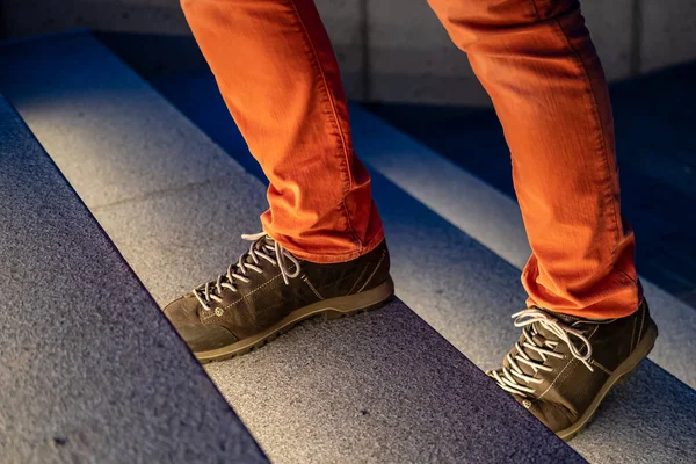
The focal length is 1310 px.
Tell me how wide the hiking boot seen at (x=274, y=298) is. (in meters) 0.12 meters
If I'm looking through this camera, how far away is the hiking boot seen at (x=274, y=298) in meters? 1.60 meters
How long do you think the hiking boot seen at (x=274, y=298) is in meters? 0.27 meters
